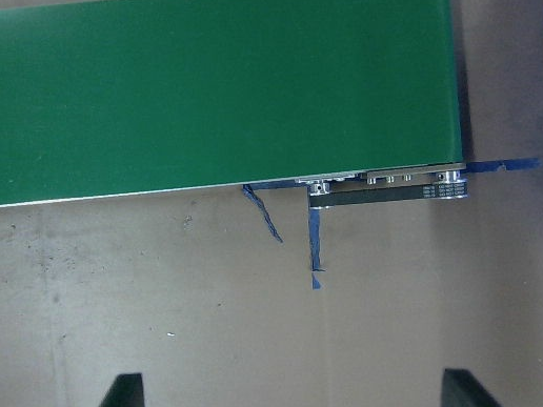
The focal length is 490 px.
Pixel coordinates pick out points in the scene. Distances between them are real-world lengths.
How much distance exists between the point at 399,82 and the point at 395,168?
6.7cm

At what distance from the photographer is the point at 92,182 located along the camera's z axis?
1.229 ft

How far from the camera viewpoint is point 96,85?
374mm

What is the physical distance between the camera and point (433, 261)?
18.33 inches

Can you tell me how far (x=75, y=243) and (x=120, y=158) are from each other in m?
0.122

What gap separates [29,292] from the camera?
1.471ft

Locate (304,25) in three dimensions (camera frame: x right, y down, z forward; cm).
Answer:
(2.6, -13.8, 38.1)

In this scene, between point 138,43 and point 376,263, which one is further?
point 376,263

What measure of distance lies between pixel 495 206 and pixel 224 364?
29.4 cm

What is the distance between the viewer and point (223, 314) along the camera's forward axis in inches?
18.03

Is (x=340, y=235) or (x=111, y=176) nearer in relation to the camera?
(x=111, y=176)

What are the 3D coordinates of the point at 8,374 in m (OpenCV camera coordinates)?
(-0.247, 0.162, 0.450)

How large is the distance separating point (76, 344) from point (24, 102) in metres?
0.226

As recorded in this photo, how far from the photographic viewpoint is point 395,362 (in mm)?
468

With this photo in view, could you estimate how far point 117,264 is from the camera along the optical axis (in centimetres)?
45.1

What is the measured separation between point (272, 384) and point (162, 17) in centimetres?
33.8

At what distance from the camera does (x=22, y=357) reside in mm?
450

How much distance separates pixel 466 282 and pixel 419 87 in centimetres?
19.6

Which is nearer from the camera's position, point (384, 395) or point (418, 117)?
point (418, 117)

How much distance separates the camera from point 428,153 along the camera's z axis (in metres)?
0.386

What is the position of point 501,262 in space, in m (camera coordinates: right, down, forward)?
(0.217, 0.056, 0.469)
